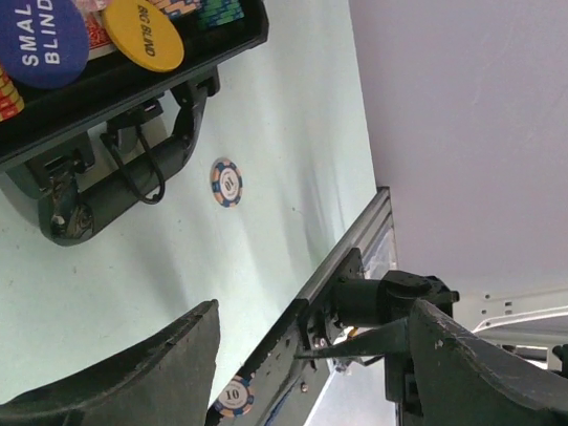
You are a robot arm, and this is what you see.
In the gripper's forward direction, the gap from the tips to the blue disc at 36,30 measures 0.122 meters.
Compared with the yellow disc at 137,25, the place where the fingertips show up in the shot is lower.
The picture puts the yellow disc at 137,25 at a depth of 0.250 meters.
